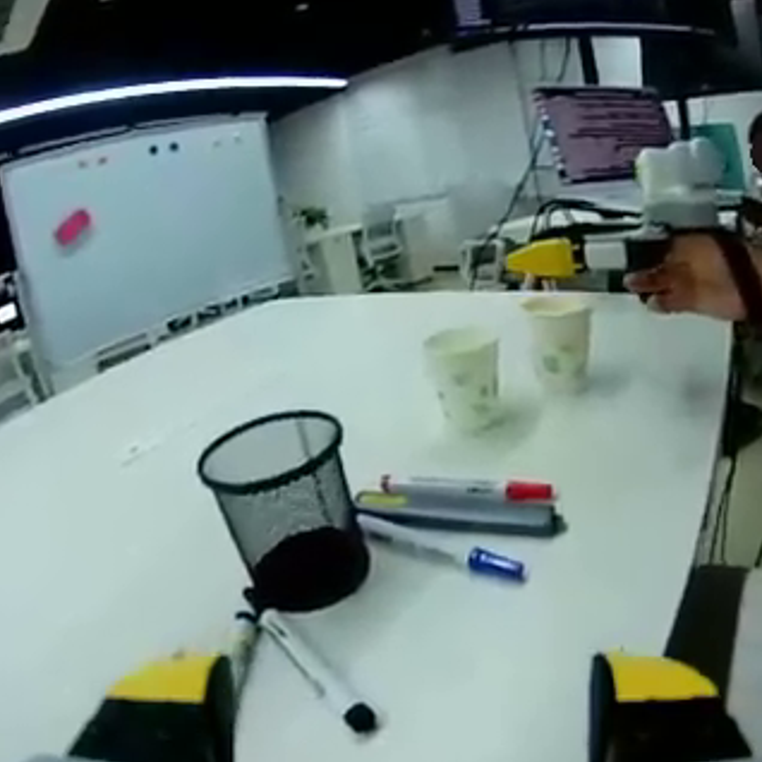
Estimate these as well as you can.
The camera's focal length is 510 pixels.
1. The paper cup at 466,353 — how wide is it in reality?
Approx. 2.3in.
2. Pick the farther one: the blue-capped marker at 480,561 or the whiteboard at 183,238.
The whiteboard.
3. how big is the paper cup at 466,353 lengthwise
Approx. 3.8in.
